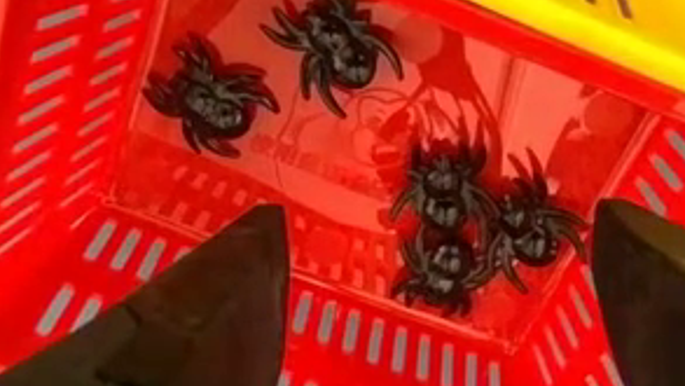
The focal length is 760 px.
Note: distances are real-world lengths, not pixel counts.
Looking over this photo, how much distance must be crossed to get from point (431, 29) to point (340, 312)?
82 millimetres

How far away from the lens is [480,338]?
0.715 ft

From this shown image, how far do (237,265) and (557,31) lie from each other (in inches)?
2.62

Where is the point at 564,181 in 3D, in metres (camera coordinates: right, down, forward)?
(0.057, -0.003, 0.194)

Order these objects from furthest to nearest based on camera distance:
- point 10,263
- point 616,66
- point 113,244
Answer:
point 113,244, point 10,263, point 616,66

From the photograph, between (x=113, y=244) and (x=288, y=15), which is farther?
(x=113, y=244)

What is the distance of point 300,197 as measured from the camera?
0.670ft

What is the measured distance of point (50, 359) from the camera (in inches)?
2.65

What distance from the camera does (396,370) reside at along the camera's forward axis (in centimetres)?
20.4

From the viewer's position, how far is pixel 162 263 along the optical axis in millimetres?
204

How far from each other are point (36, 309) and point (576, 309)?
13.2cm

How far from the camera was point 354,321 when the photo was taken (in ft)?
0.693

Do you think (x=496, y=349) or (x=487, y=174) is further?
(x=496, y=349)

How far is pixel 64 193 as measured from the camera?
0.188 meters

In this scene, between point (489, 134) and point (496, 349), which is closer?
point (489, 134)

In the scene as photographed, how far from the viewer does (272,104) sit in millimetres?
192

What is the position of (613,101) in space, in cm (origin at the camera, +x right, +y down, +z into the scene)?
(6.6, -2.2, 18.2)

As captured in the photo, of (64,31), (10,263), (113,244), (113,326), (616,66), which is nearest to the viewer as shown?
(113,326)

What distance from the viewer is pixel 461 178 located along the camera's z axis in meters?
0.194

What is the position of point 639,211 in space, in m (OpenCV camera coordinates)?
(0.039, 0.002, 0.099)

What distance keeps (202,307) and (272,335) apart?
0.022m

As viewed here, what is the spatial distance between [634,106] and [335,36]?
0.074 meters
